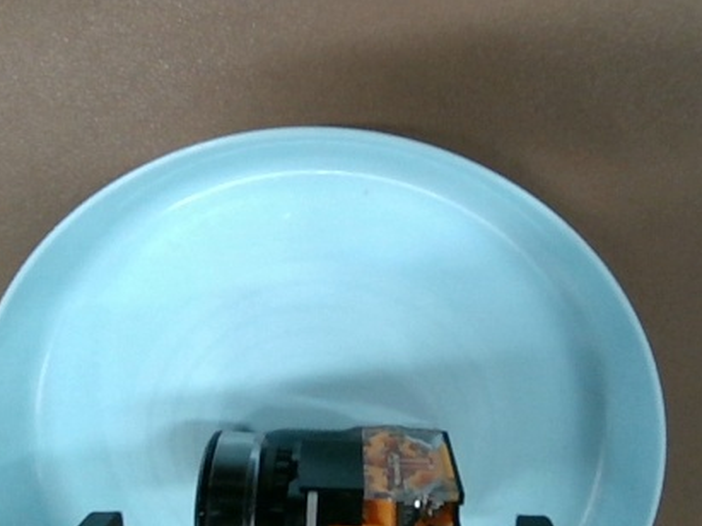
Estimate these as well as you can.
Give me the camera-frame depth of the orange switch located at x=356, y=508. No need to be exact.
around 159 millimeters
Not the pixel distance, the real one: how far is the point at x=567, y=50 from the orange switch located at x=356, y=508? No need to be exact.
around 125 millimeters
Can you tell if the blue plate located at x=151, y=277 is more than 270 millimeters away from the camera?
no
